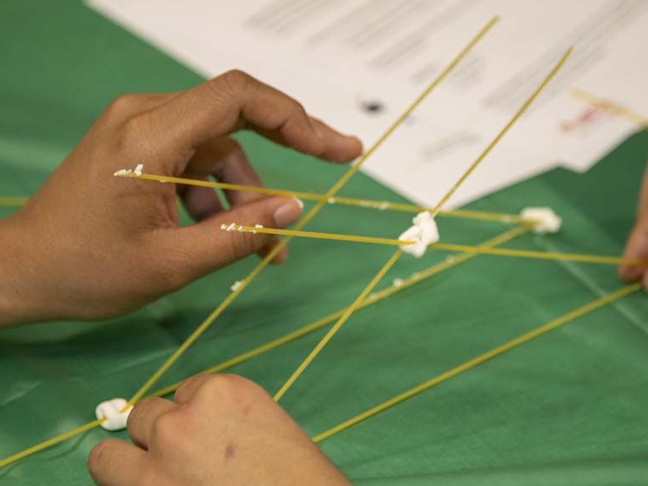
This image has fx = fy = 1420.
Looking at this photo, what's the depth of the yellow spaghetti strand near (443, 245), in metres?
around 0.626 metres

